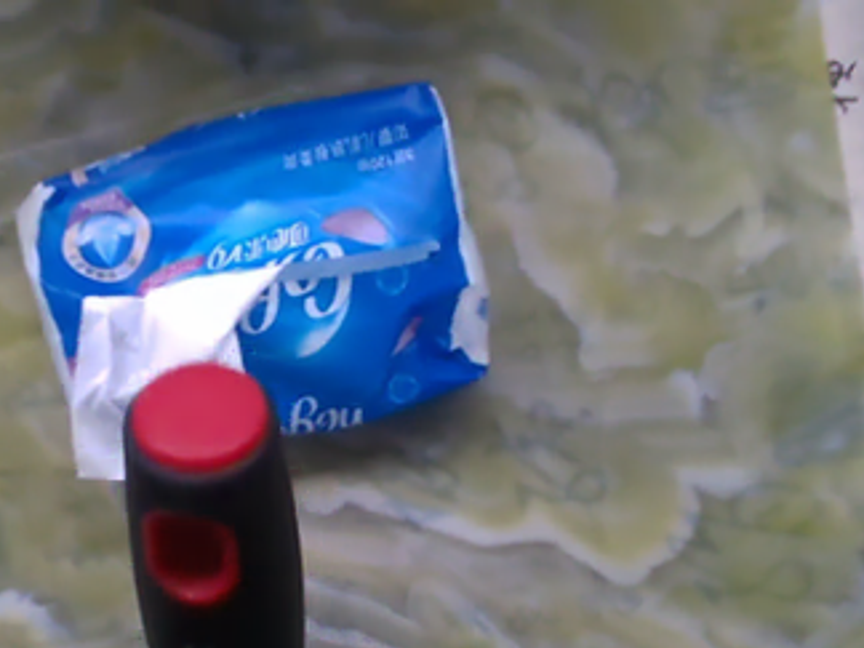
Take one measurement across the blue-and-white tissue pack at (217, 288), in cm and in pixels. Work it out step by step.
Actual size ~ 14.1 cm
Edges: (47, 329), (467, 229)
Apparent size = sqrt((467 - 47)**2 + (329 - 229)**2) = 432 px
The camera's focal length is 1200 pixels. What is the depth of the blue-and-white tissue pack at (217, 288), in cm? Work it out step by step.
Depth = focal length * actual size / apparent size = 1200 * 14.1 / 432 = 39.2 cm
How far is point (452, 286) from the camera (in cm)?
38.3
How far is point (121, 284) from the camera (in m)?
0.40
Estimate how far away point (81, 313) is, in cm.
39.6
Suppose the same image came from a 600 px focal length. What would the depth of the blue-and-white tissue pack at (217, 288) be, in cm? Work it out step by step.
Depth = focal length * actual size / apparent size = 600 * 14.1 / 432 = 19.6 cm
